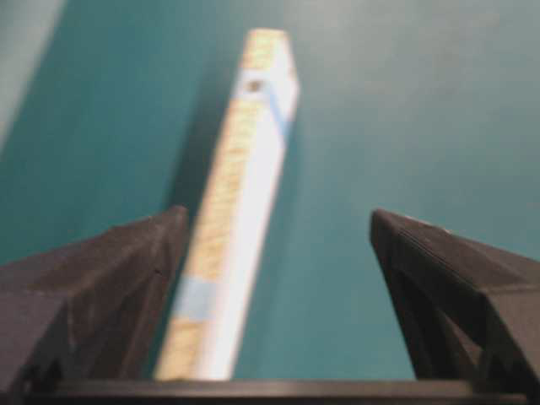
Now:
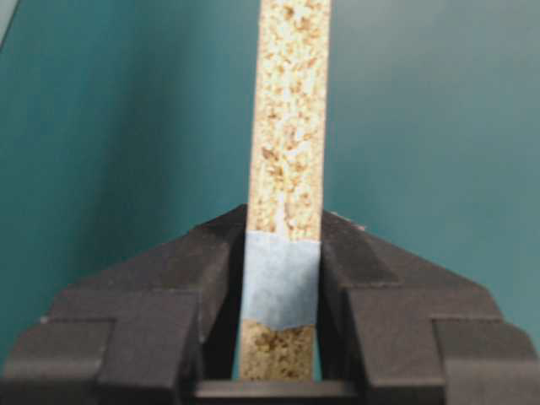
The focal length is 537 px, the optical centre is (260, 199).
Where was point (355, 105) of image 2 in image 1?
[329, 119]
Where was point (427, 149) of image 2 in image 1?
[385, 155]
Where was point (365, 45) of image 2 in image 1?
[338, 74]
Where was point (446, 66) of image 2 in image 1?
[401, 91]
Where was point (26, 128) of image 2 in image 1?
[59, 133]
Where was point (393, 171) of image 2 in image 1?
[358, 172]
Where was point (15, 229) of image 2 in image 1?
[46, 214]
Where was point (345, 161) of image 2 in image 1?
[319, 163]
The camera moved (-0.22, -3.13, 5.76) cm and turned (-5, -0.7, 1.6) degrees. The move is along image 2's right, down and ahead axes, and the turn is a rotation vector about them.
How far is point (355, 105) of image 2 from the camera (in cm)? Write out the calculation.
Same point in image 1: (329, 119)
Lens distortion: small
Without the rotation = (329, 119) rotated by (5, 0.7, -1.6) degrees = (334, 68)
Parallax in y = 68 - 105 = -37 px
Pixels from centre = 68 - 199 = -131 px
Depth = (focal length * move down - pixels from centre * move ahead) / parallax = (537 * (-3.13) - (-131) * 5.76) / (-37) = (-1680.81 - (-754.56)) / (-37) = -926.25 / (-37) = 25.0 cm
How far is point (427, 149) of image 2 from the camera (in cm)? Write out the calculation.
Same point in image 1: (385, 155)
Lens distortion: small
Without the rotation = (385, 155) rotated by (5, 0.7, -1.6) degrees = (391, 104)
Parallax in y = 104 - 149 = -45 px
Pixels from centre = 104 - 199 = -95 px
Depth = (focal length * move down - pixels from centre * move ahead) / parallax = (537 * (-3.13) - (-95) * 5.76) / (-45) = (-1680.81 - (-547.2)) / (-45) = -1133.61 / (-45) = 25.2 cm
